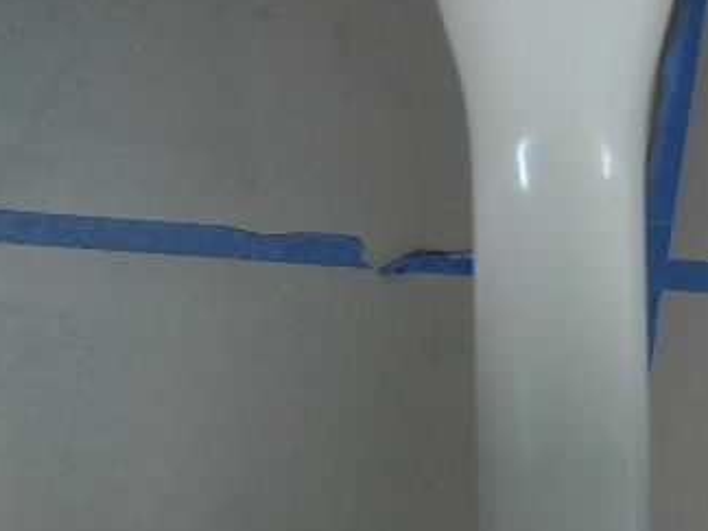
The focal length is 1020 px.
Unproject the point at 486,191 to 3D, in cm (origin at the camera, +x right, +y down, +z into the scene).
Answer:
(1.7, -0.9, 12.8)

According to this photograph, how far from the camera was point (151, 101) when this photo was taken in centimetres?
28.9

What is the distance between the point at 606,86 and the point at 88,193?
0.207 m

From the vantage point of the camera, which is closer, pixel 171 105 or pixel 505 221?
pixel 505 221

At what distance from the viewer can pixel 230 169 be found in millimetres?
294

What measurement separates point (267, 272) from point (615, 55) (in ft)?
0.631

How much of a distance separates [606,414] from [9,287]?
0.753 feet

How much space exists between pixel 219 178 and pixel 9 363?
89mm

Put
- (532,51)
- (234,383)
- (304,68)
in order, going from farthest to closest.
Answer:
(234,383), (304,68), (532,51)

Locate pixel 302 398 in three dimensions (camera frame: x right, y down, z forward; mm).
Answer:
(-15, 41, 316)

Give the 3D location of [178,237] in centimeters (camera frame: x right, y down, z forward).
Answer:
(-5.0, -0.8, 30.2)

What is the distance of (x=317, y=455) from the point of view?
1.058ft

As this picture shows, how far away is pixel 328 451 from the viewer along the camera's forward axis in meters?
0.322

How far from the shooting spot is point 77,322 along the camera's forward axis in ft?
1.032

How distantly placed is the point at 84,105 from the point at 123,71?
0.015m

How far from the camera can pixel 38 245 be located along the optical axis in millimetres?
308

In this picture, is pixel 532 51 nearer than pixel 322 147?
Yes

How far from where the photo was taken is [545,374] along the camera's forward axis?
0.125 m

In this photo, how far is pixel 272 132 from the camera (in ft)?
0.947

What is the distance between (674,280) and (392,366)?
8.9 centimetres

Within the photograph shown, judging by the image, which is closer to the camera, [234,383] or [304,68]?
[304,68]

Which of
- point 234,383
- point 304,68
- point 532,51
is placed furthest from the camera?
point 234,383

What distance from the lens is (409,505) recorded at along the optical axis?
1.069ft
